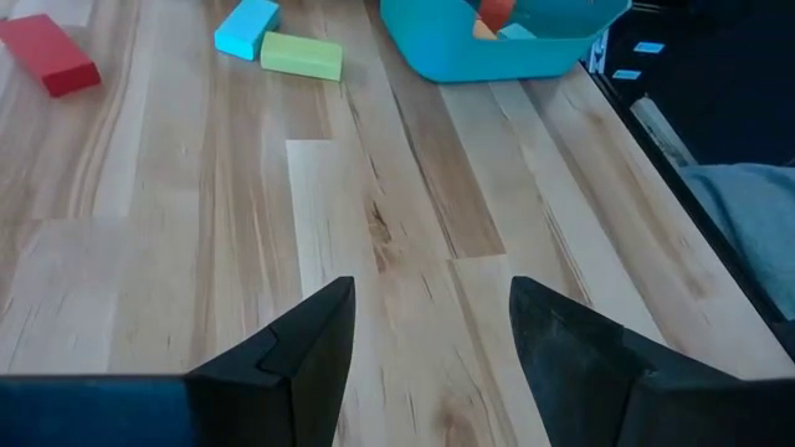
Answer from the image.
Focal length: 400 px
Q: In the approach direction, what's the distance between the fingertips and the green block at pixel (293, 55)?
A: I'd say 23.5 centimeters.
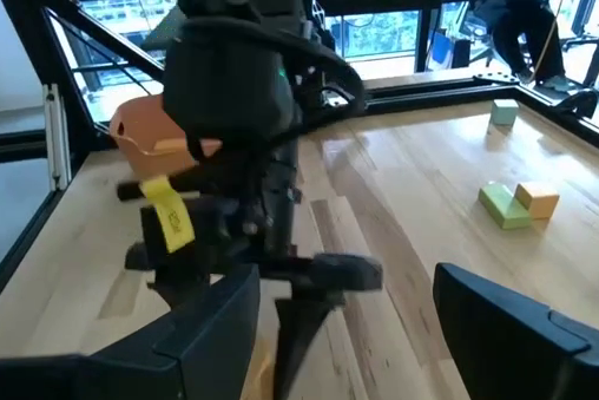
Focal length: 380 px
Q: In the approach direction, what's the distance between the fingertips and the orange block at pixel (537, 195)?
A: I'd say 27.9 centimeters.
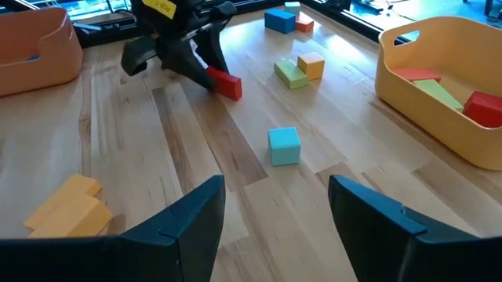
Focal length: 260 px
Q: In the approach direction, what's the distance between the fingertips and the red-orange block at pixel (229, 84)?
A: I'd say 26.0 centimeters.
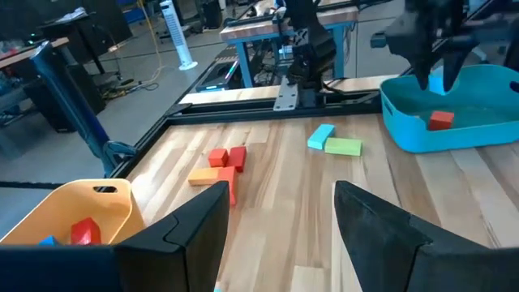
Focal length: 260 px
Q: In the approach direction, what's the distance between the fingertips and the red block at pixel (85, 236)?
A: I'd say 21.7 centimeters.
